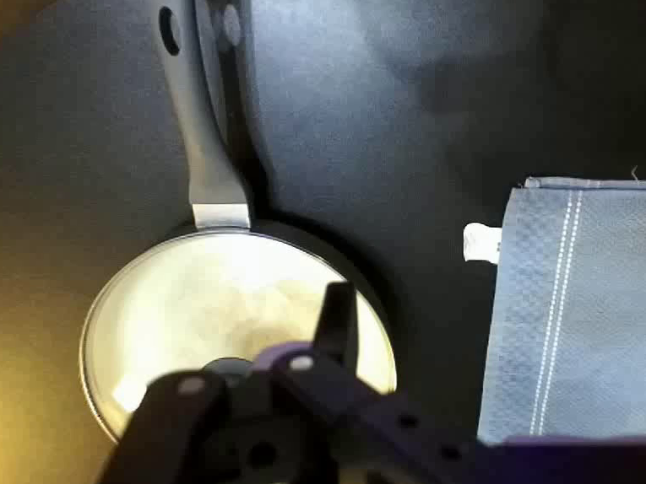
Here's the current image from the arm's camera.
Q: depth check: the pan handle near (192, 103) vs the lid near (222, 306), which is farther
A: lid
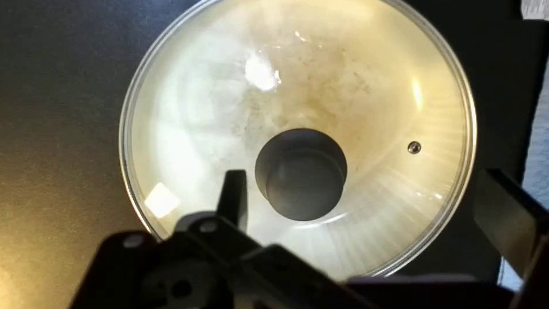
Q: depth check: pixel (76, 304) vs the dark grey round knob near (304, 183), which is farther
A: dark grey round knob near (304, 183)
